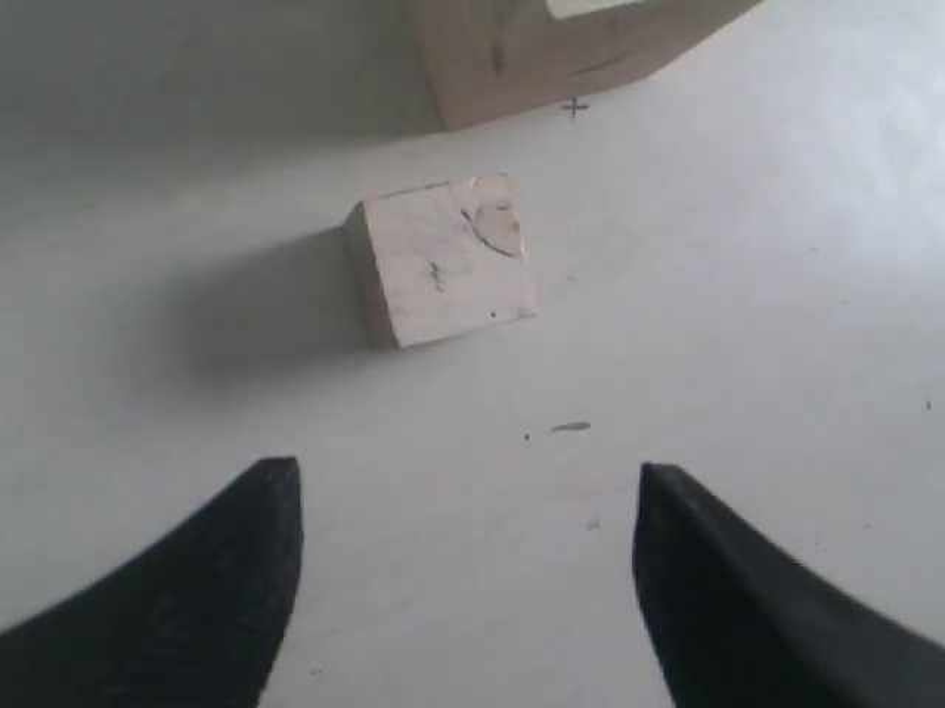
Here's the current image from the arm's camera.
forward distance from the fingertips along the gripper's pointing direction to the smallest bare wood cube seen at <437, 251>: 7.8 cm
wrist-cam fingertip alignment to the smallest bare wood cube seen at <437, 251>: left: 1.0 cm / up: 2.4 cm
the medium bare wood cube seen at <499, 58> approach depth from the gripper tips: 8.8 cm
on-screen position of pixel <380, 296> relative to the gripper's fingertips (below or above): above
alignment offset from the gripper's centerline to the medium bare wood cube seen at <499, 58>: right: 0.6 cm / up: 6.9 cm
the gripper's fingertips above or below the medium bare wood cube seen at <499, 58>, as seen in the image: below
